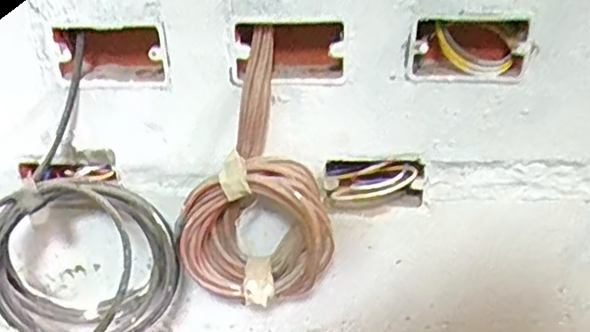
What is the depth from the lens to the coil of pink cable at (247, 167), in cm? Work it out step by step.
Opposite edges: (255, 26), (327, 268)
Actual size across the view ≈ 23.7 cm
Size in the image = √((327 − 255)² + (268 − 26)²) = 252 px
Focal length ≈ 600 px
Distance = focal length × actual size ÷ size in the image = 600 × 23.7 ÷ 252 = 56.4 cm
